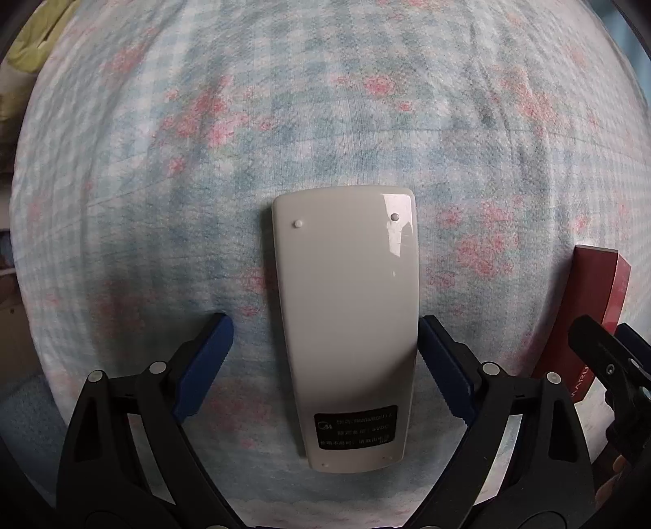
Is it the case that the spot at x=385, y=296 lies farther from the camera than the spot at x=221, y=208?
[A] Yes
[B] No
B
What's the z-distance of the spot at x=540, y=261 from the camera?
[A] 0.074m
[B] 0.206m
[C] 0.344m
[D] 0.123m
D
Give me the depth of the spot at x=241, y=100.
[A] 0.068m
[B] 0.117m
B
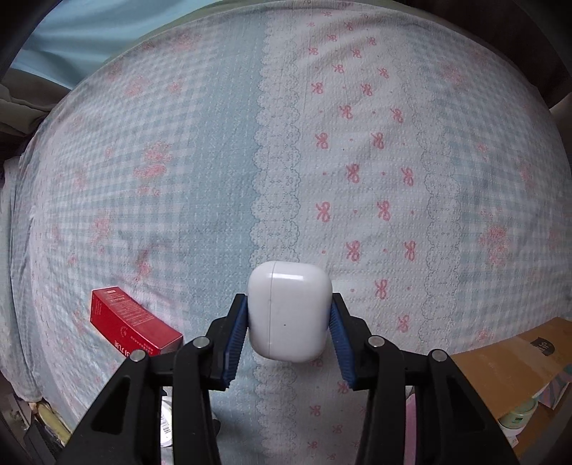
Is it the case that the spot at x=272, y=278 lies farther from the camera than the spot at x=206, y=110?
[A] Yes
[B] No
B
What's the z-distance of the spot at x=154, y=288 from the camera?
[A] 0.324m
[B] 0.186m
B
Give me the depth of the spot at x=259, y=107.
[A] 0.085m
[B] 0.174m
B
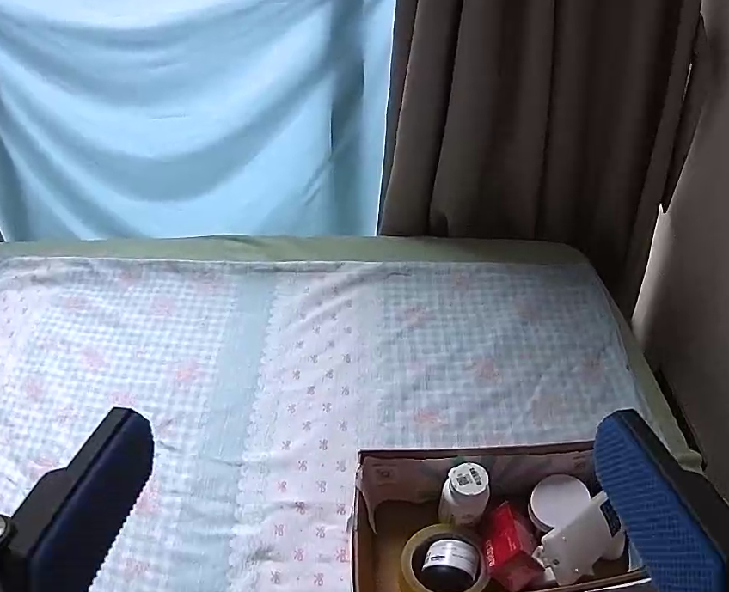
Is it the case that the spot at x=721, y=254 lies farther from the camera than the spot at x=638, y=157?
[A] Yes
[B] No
B
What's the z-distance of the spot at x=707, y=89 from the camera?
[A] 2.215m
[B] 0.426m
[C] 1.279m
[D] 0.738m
D
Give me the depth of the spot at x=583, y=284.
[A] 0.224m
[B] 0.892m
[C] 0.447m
B
